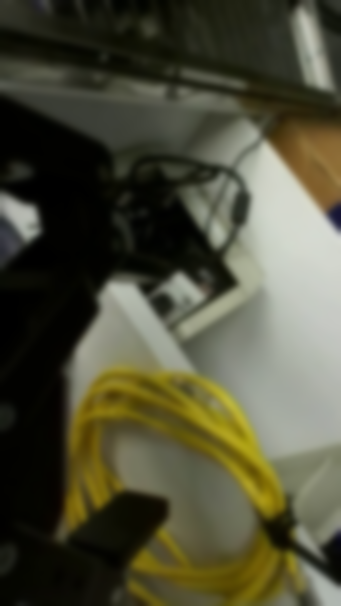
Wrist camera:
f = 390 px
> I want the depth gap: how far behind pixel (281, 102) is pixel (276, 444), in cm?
7.6cm
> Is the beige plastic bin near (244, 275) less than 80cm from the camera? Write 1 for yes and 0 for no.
1
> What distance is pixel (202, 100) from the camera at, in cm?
37.9cm
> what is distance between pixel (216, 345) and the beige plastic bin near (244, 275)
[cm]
16.9cm
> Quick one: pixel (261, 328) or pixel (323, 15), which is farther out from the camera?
pixel (323, 15)
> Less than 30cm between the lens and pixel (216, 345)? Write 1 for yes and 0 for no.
0
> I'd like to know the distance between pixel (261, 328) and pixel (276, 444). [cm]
17.6cm
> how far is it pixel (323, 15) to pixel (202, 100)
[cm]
43.5cm
